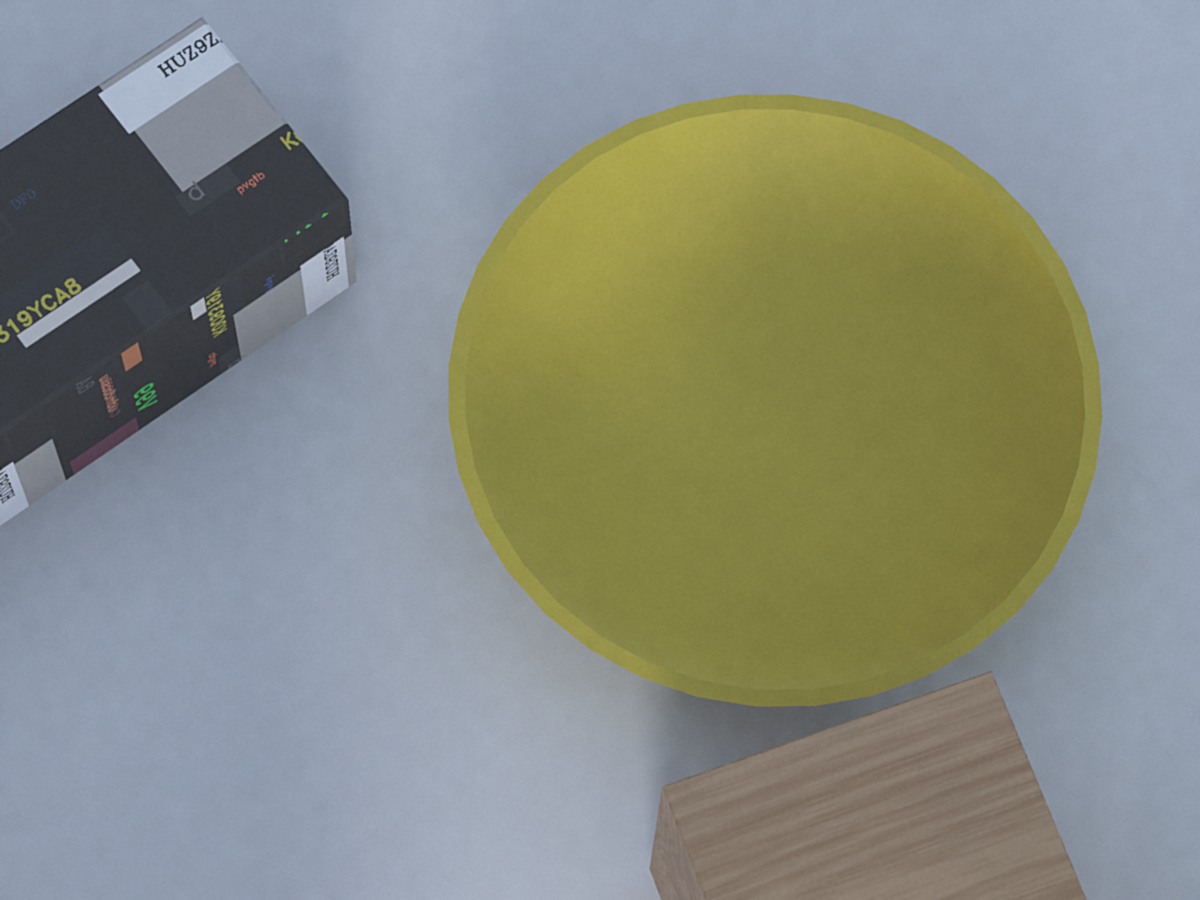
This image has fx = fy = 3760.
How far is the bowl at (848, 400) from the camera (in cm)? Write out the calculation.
Physical span ≈ 11.4 cm
Endpoints: (448, 400), (1100, 400)
Span in the image = 1100 - 448 = 652 px
Distance = focal length × physical span / span in the image = 3760 × 11.4 / 652 = 65.7 cm
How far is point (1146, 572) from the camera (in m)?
0.672
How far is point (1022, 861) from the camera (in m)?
0.595
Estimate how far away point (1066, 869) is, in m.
0.595
